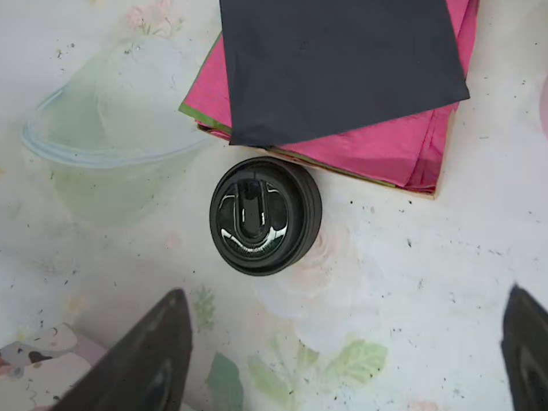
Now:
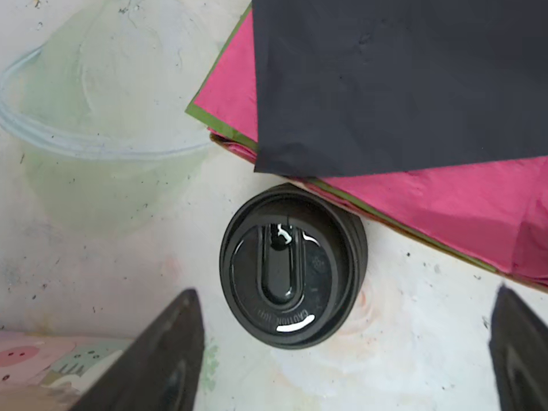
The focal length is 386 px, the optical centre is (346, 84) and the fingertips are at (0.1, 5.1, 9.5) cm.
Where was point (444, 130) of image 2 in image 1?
[361, 101]
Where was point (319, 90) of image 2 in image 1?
[273, 85]
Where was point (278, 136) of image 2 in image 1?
[246, 120]
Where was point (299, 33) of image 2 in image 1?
[256, 47]
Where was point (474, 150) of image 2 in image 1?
[381, 111]
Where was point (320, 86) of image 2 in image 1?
[274, 82]
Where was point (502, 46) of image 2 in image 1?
[394, 39]
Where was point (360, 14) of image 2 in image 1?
[299, 29]
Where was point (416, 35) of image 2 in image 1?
[337, 39]
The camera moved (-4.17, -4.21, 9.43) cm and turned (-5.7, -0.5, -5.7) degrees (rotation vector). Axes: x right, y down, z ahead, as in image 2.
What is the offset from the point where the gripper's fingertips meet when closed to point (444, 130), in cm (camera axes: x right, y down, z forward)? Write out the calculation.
Match in image 1: (361, 101)
Lens distortion: small
With the camera's turn undone = (361, 101) rotated by (5.7, 0.5, 5.7) degrees = (365, 64)
Disparity in x = 365 - 444 = -79 px
Pixels from centre = 365 - 346 = 19 px
Depth = (focal length * move right - pixels from centre * move ahead) / disparity = (386 * (-4.17) - 19 * 9.43) / (-79) = (-1609.62 - 179.17) / (-79) = -1788.79 / (-79) = 22.6 cm
Right of the camera: about 5.8 cm
Down from the camera: about 2.5 cm
From the fingertips = (right, down, depth) - fingertips = (5.8, 2.5, 22.6) - (0.1, 5.1, 9.5) = (5.7, -2.6, 13.1) cm
Is that point where the fingertips would close? no
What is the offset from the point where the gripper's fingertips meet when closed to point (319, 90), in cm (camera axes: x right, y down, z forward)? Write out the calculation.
Match in image 1: (273, 85)
Lens distortion: small
With the camera's turn undone = (273, 85) rotated by (5.7, 0.5, 5.7) degrees = (278, 39)
Disparity in y = 39 - 90 = -51 px
Pixels from centre = 39 - 84 = -45 px
Depth = (focal length * move down - pixels from centre * move ahead) / disparity = (386 * (-4.21) - (-45) * 9.43) / (-51) = (-1625.06 - (-424.35)) / (-51) = -1200.71 / (-51) = 23.5 cm
Right of the camera = (x - centre x) * depth / focal length = (319 - 346) * 23.5 / 386 = -1.6 cm
Down from the camera = (y - centre y) * depth / focal length = (90 - 84) * 23.5 / 386 = 0.4 cm
From the fingertips = (right, down, depth) - fingertips = (-1.6, 0.4, 23.5) - (0.1, 5.1, 9.5) = (-1.7, -4.7, 14.0) cm
Is that point where the fingertips would close? no
